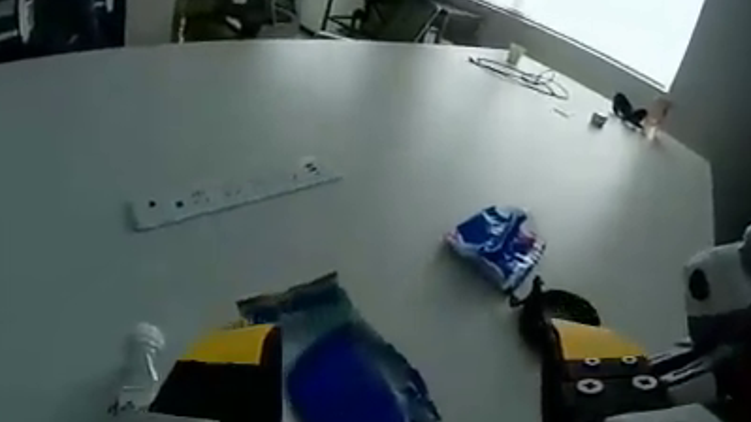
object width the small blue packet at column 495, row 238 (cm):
10.7
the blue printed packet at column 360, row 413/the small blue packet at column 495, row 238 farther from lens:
small blue packet
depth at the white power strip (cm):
37.8
